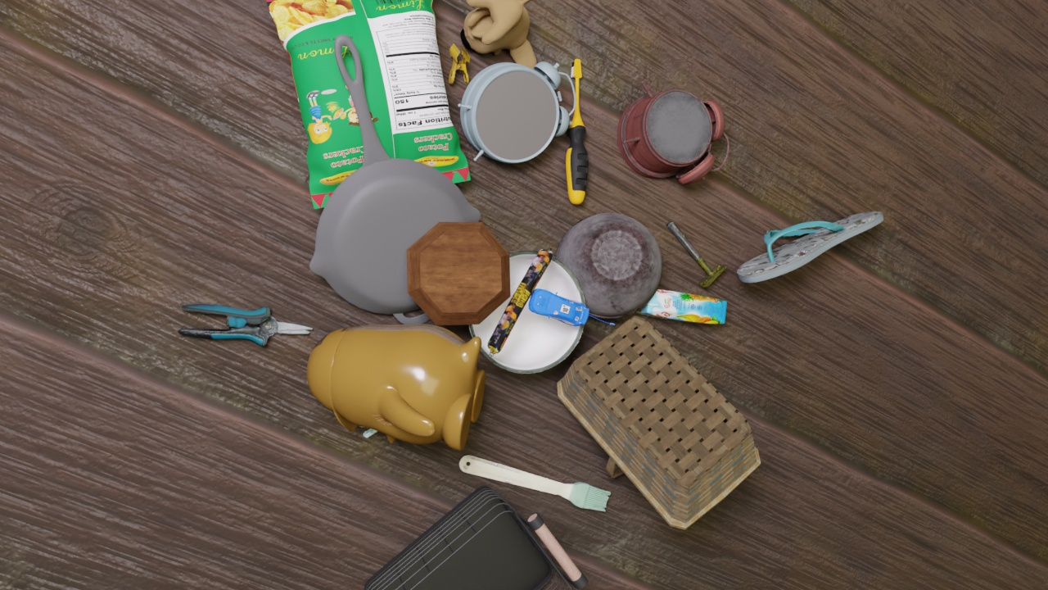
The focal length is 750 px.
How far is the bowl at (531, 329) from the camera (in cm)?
96.5
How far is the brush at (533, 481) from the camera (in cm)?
100.6
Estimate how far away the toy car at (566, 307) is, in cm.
91.3
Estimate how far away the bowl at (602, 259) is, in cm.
98.4
